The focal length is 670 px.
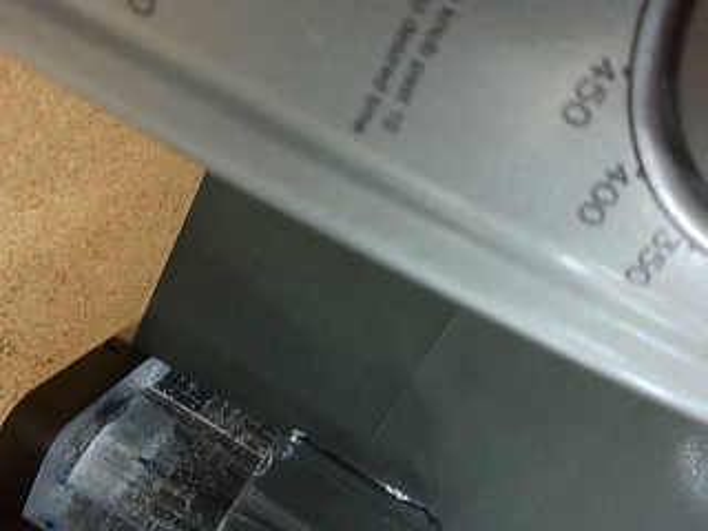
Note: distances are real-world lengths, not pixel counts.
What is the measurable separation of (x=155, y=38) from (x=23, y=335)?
32.7cm

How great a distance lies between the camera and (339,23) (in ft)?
0.20

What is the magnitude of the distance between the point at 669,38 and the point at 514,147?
16 mm

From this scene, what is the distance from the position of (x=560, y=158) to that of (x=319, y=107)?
0.02m

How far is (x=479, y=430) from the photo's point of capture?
469mm

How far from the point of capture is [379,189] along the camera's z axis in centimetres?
6.8

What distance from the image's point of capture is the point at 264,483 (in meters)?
0.47

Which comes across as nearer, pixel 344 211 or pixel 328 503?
pixel 344 211

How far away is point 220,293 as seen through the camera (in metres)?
0.49

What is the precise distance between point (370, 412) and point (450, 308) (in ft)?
0.35

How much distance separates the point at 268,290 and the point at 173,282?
0.07 metres

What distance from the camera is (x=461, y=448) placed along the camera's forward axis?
18.89 inches

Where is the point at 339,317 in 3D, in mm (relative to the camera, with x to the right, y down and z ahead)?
(-17, 38, 470)

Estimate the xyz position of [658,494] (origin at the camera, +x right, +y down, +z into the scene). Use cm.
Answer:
(19.2, 15.1, 44.5)

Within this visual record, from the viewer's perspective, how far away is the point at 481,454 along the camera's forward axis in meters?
0.48

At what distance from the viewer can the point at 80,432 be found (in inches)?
15.92

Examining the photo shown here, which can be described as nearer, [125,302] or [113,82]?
[113,82]

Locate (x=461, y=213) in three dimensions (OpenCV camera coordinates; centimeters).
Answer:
(1.0, -0.5, 6.7)

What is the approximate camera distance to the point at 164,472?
0.42 metres

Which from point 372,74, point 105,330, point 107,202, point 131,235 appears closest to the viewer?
point 372,74

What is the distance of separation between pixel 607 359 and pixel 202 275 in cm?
44.0

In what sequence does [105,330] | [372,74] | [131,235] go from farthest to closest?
[105,330] → [131,235] → [372,74]

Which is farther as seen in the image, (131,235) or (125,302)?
(125,302)
